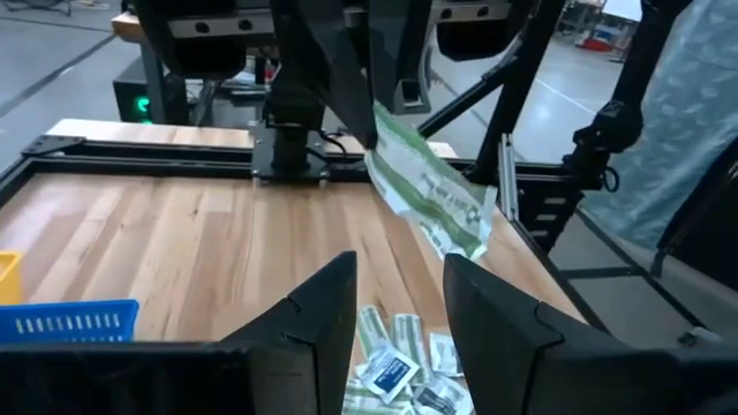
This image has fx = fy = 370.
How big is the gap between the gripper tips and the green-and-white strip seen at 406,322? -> 32.9 cm
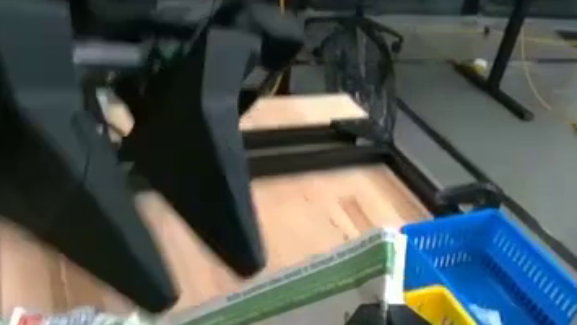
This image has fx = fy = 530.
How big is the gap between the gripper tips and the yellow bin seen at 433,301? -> 29.5 cm
